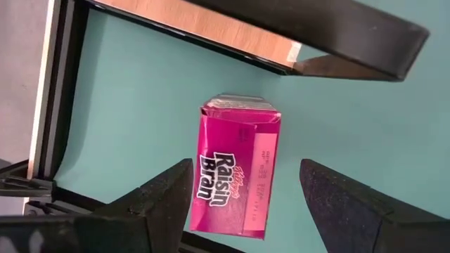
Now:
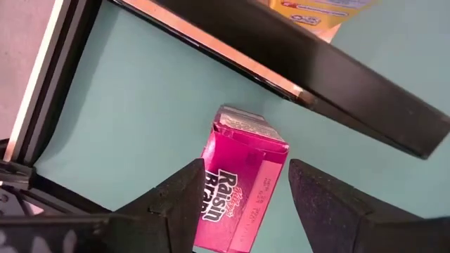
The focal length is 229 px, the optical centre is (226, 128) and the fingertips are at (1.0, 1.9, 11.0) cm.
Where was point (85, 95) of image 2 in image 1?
[89, 105]
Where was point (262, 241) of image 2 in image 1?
[276, 215]
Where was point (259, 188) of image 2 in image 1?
[259, 163]
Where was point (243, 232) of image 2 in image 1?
[254, 211]
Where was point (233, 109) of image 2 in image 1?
[229, 96]
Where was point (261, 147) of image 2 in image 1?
[251, 120]
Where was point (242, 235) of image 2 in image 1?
[253, 214]
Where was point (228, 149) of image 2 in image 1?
[220, 130]
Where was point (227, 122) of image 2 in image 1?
[215, 104]
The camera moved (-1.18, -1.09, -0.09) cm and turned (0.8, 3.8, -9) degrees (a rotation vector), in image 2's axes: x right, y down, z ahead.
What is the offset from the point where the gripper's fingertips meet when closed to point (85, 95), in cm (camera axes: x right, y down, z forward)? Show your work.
Match in image 1: (89, 105)
Lens distortion: small
With the camera's turn undone = (89, 105) rotated by (-0.8, -3.8, 9) degrees = (73, 84)
Shift in x = 73 - 85 = -12 px
Pixels from centre = 73 - 226 = -153 px
Depth = (focal length * move right - pixels from centre * move ahead) / shift = (229 * (-1.18) - (-153) * (-0.09)) / (-12) = (-270.22 - 13.77) / (-12) = -283.99 / (-12) = 23.7 cm
Right of the camera: about -14.8 cm
Down from the camera: about -3.5 cm
From the fingertips = (right, down, depth) - fingertips = (-14.8, -3.5, 23.7) - (1.0, 1.9, 11.0) = (-15.8, -5.4, 12.7) cm
Between the fingers? no
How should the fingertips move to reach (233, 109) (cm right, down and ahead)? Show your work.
Match in image 1: (229, 96)
Lens distortion: small
With the camera's turn undone = (229, 96) rotated by (-0.8, -3.8, 9) degrees = (219, 99)
Shift in x = 219 - 233 = -14 px
Pixels from centre = 219 - 226 = -7 px
Depth = (focal length * move right - pixels from centre * move ahead) / shift = (229 * (-1.18) - (-7) * (-0.09)) / (-14) = (-270.22 - 0.63) / (-14) = -270.85 / (-14) = 19.3 cm
Right of the camera = (x - centre x) * depth / focal length = (233 - 226) * 19.3 / 229 = 0.6 cm
Down from the camera = (y - centre y) * depth / focal length = (109 - 128) * 19.3 / 229 = -1.6 cm
From the fingertips = (right, down, depth) - fingertips = (0.6, -1.6, 19.3) - (1.0, 1.9, 11.0) = (-0.4, -3.5, 8.3) cm
Between the fingers? no
